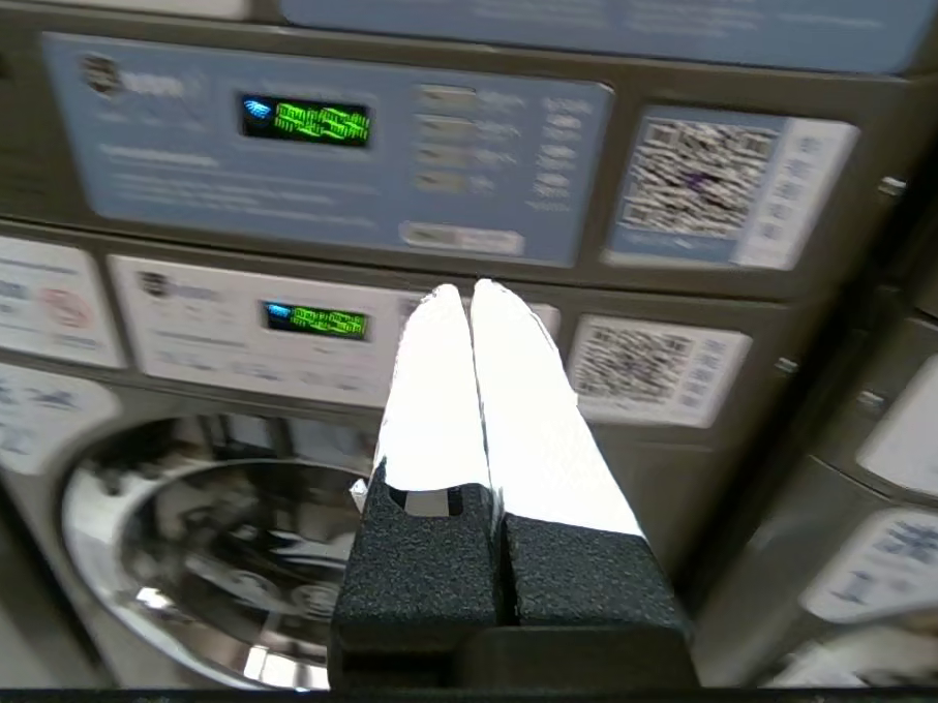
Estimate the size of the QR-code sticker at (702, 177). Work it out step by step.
Real size ~ 6.7 cm
Edge pixels: (631, 169), (760, 185)
Size in the image = sqrt((760 - 631)**2 + (185 - 169)**2) = 130 px
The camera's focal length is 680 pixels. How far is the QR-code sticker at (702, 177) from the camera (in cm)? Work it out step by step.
Distance = focal length * real size / size in the image = 680 * 6.7 / 130 = 35.0 cm
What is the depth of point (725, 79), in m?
0.312
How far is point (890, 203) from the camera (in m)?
0.377
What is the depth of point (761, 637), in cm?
60.6
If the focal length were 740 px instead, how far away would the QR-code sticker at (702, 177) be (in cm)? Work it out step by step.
Distance = focal length * real size / size in the image = 740 * 6.7 / 130 = 38.1 cm
